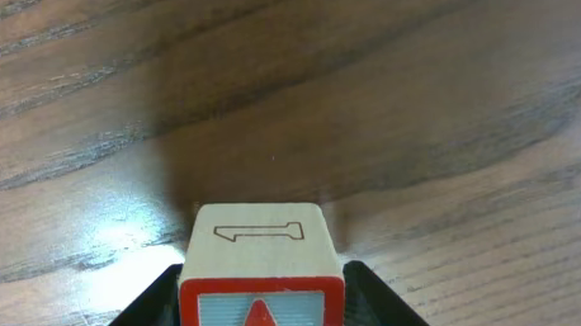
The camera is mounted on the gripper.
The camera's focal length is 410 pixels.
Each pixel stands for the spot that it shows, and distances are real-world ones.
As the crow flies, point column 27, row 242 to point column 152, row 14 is 2.6 inches.
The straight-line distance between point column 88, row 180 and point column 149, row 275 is 1.2 inches.
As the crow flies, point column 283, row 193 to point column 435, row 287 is 2.0 inches.
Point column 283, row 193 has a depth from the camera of 4.0 inches.
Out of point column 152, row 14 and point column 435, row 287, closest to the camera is point column 152, row 14.
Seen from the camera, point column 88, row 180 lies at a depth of 3.8 inches.
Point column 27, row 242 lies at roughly 3.9 inches from the camera.
